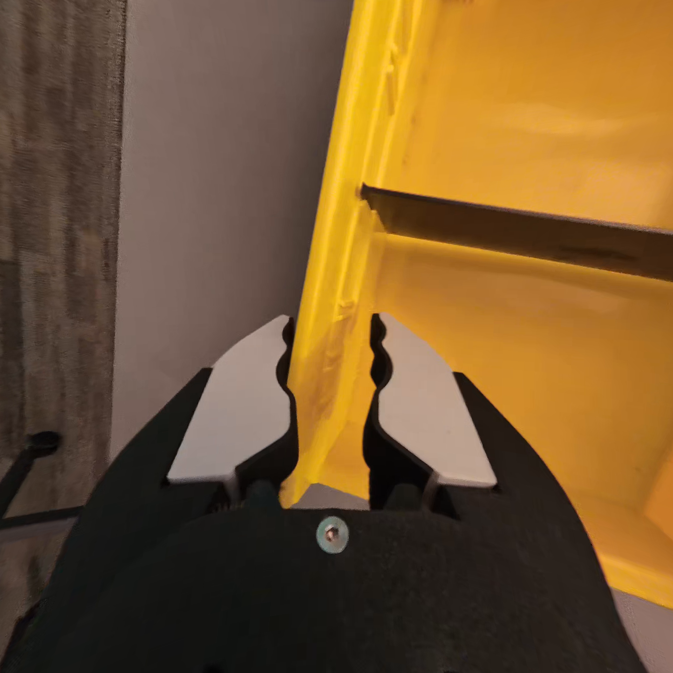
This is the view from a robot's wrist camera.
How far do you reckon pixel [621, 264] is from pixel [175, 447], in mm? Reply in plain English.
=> Going straight from pixel [621, 264] to pixel [175, 447] covers 197mm.
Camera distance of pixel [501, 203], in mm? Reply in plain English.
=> The range from the camera to pixel [501, 203] is 165mm.
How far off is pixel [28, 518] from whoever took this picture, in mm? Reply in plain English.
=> The camera sees pixel [28, 518] at a depth of 878mm.
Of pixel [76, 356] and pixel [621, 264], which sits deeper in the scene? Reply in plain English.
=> Given pixel [76, 356] and pixel [621, 264], the farther one from the lens is pixel [76, 356].
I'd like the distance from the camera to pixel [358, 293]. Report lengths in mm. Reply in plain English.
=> In this image, the depth of pixel [358, 293] is roughly 149mm.
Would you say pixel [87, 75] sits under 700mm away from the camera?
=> Nope.
